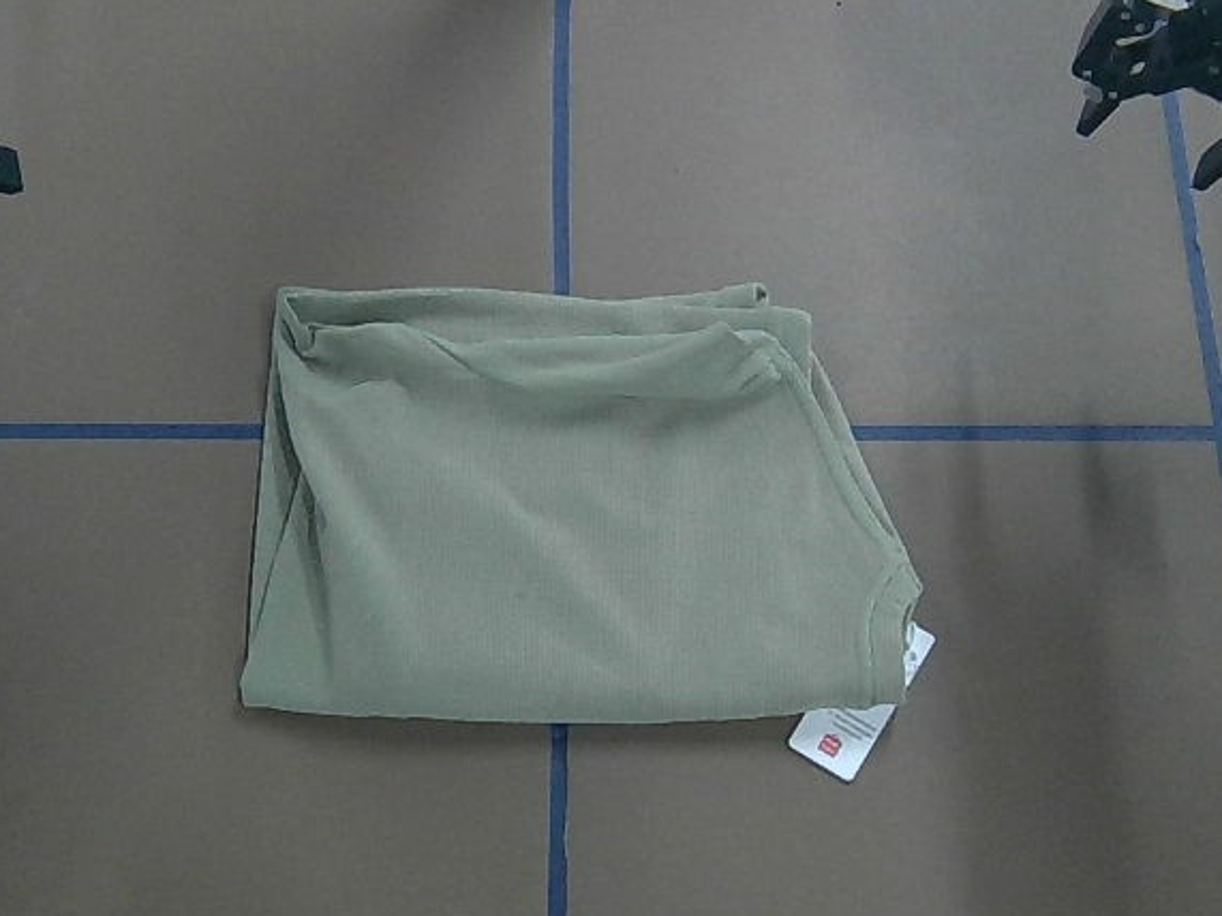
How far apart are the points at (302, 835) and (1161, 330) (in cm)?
60.2
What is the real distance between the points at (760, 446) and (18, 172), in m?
0.425
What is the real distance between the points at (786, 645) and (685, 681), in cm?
5.9
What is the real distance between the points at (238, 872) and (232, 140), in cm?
48.0
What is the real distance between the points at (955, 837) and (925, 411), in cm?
25.9
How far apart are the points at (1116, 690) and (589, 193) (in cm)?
44.9
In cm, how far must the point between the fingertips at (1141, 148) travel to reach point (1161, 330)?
16.2
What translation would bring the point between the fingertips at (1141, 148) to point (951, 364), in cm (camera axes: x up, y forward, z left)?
-9.5, 12.3, 7.3
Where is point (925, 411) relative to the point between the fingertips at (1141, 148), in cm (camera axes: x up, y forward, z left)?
-12.7, 10.4, 9.3
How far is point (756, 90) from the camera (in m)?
0.987
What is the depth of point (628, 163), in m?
0.972
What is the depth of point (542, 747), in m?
0.827
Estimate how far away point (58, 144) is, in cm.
97.0
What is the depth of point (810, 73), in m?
0.991
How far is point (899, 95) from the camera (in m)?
0.985
